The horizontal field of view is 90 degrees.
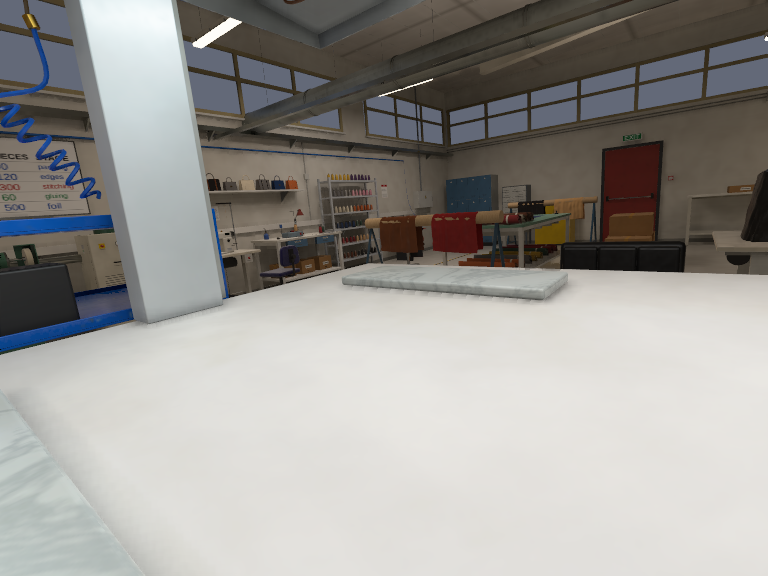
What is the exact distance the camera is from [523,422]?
388 millimetres

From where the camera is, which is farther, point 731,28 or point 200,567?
point 731,28

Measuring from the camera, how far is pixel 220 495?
12.63 inches

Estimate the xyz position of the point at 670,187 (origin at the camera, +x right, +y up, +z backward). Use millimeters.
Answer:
(6019, 2112, -8140)

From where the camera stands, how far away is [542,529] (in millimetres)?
262

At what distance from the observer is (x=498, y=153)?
10.184 meters

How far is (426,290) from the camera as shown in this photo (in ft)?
3.287

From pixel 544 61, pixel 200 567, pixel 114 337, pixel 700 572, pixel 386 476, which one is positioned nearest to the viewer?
pixel 700 572

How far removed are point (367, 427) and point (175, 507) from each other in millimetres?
179

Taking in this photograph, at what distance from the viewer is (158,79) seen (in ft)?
2.918

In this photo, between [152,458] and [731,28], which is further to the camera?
[731,28]

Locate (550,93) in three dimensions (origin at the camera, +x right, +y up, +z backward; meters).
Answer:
(3.977, 4.646, -9.254)

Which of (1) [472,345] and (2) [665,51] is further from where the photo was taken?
(2) [665,51]

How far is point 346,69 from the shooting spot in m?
7.774

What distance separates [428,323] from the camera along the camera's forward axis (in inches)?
29.01

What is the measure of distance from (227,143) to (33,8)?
2365 millimetres

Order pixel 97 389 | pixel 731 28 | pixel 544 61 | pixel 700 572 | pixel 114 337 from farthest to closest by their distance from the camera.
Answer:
pixel 544 61
pixel 731 28
pixel 114 337
pixel 97 389
pixel 700 572

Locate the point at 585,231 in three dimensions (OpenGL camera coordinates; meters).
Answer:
(4.838, 1.357, -9.302)

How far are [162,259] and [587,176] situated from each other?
1000.4cm

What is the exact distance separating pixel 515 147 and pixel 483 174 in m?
1.049

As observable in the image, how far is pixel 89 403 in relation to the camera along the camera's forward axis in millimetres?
514

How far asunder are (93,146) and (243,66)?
259.4cm

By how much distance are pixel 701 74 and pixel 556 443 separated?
10368 mm
